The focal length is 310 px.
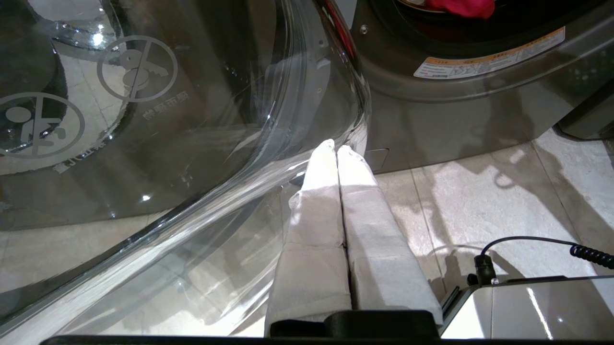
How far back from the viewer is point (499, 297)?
1.460 feet

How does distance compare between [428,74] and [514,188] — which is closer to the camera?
[428,74]

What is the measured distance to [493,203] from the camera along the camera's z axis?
77.5 centimetres

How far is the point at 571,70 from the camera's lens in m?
0.52

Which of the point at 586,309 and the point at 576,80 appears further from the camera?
the point at 576,80

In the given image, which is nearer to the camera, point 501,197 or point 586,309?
point 586,309

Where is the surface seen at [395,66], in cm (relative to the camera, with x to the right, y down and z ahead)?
(13.6, -16.8, 46.8)

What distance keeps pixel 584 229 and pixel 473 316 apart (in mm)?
536

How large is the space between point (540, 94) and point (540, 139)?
32.5 centimetres

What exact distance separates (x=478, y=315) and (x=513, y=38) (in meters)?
0.42

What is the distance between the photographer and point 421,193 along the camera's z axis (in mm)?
795

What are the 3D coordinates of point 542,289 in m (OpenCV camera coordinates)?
(0.345, 0.166, 0.445)

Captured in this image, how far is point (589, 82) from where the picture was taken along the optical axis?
586mm

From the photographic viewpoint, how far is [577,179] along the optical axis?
2.584 feet

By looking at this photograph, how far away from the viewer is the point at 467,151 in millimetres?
773

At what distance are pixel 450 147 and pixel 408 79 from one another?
30.3 cm

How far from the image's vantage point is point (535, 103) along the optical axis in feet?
2.00

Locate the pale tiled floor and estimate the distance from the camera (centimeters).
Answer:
(479,201), 78.1 centimeters
